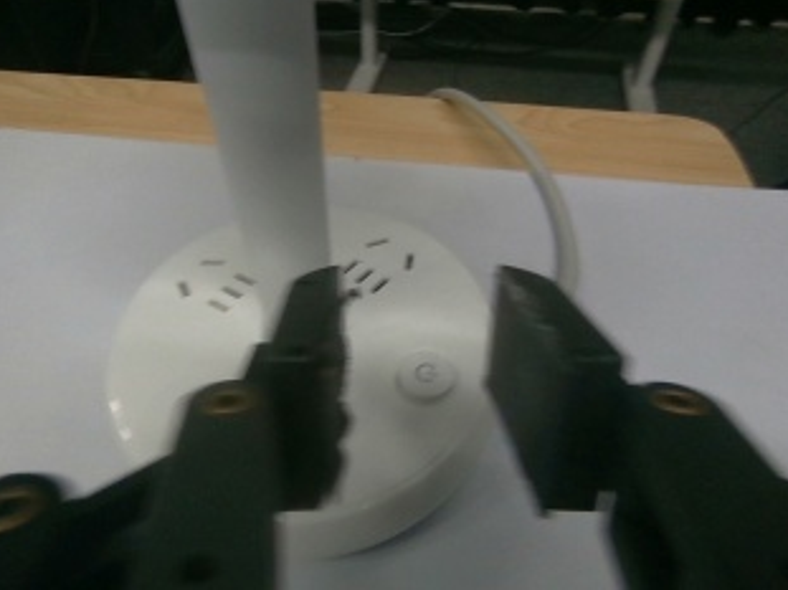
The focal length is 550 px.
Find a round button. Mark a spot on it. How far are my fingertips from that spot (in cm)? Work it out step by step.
Where the fingertips would meet: at (407, 317), depth ≈ 11.2 cm
Round button: at (426, 370), depth ≈ 15.5 cm
Forward = object depth − fingertip depth = 15.5 − 11.2 = 4.3 cm
Right of the fingertips ≈ 0.9 cm
Down from the fingertips ≈ 1.7 cm
Distance = √(forward² + right² + down²) = √(4.3² + 0.9² + 1.7²) = 4.7 cm
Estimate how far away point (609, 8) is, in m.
1.836
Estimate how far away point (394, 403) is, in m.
0.149
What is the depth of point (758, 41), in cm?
178.2
